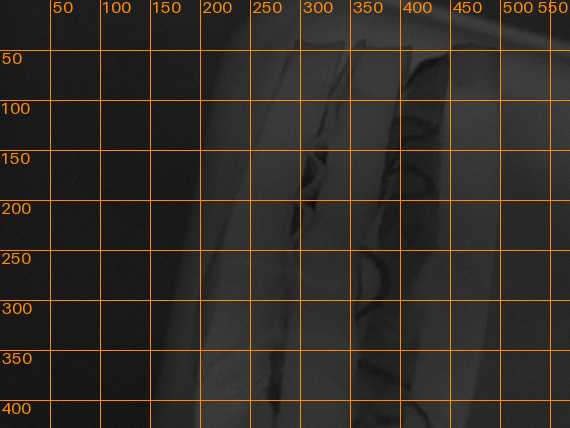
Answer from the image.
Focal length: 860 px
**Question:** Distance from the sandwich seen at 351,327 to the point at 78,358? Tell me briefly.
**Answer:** Around 0.15 m.

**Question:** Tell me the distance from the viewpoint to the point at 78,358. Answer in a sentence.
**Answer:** It's roughly 0.29 m from the lens.

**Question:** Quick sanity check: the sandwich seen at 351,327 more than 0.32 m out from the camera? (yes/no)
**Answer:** no

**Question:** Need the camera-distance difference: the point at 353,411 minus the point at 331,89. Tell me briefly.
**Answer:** -0.04 m, approximately.

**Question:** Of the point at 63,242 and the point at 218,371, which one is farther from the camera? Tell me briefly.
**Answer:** Probably the point at 63,242.

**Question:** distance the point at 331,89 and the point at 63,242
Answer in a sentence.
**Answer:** My estimate is 0.12 m.

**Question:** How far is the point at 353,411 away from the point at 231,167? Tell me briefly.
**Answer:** 0.13 m or so.

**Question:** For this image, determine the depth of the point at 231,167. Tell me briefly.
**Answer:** About 0.26 m.

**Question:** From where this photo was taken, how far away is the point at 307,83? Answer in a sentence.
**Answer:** The camera is 0.19 m from the point at 307,83.

